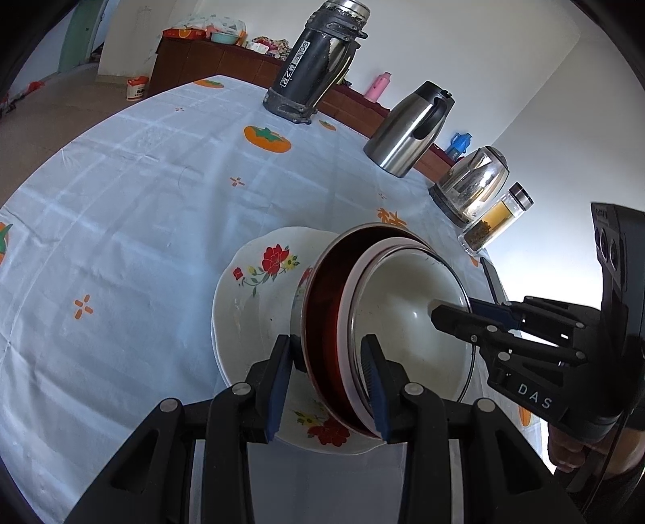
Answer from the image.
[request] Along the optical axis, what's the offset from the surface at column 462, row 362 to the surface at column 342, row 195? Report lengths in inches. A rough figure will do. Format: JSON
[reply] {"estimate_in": 9}
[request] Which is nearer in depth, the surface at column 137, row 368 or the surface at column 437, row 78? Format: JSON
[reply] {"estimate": "surface at column 137, row 368"}
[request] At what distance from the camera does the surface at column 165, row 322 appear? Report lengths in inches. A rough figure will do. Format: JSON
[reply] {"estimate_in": 6}
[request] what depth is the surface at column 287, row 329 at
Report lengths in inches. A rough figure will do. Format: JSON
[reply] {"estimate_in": 7}
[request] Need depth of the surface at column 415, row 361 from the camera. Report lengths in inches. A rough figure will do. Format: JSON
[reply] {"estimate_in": 6}
